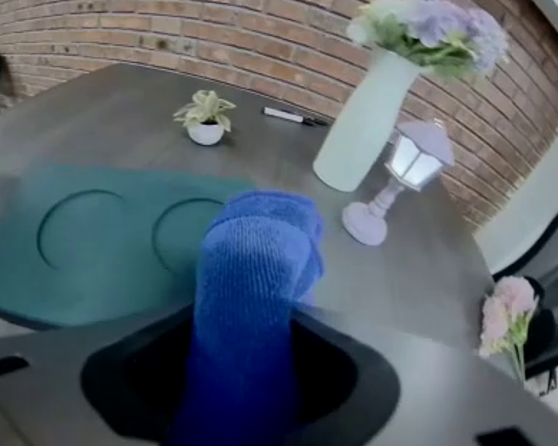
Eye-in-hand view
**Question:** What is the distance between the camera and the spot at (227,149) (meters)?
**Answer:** Somewhere near 0.362 meters.

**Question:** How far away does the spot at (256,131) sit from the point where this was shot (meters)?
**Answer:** Its depth is about 0.440 meters.

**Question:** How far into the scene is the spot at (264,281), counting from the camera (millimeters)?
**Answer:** Estimated at 89 millimeters.

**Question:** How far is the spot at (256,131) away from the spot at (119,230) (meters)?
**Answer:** 0.374 meters

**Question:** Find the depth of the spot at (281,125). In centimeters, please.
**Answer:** About 49.8 centimeters from the camera.

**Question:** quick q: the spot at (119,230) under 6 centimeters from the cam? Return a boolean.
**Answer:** False

